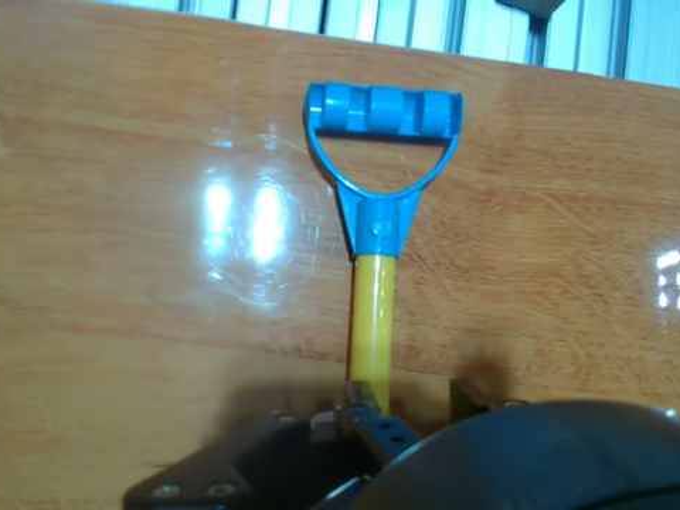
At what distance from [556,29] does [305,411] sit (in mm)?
239

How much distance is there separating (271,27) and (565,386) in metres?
0.24

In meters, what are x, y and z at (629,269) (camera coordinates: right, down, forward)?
(0.150, 0.008, 0.341)

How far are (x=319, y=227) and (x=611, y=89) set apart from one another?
0.561 feet

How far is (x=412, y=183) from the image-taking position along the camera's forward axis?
1.088 ft

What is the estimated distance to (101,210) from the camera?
312mm

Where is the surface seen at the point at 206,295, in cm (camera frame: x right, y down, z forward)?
(-6.7, 2.0, 31.5)

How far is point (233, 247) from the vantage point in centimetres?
31.8

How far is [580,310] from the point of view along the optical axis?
0.34m

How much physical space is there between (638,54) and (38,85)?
1.021 feet

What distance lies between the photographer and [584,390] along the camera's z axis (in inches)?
13.14

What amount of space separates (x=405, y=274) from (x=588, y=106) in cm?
13.1

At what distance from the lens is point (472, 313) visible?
330 millimetres

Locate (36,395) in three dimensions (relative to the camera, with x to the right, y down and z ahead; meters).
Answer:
(-0.146, 0.068, 0.302)

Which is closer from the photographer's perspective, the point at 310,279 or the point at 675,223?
the point at 310,279

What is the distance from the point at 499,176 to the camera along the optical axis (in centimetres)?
33.7

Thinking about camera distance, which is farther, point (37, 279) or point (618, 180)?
point (618, 180)

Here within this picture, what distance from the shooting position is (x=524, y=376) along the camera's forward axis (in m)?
0.33

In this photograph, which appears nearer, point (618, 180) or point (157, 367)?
point (157, 367)

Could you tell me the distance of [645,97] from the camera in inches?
13.74

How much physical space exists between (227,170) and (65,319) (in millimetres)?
107
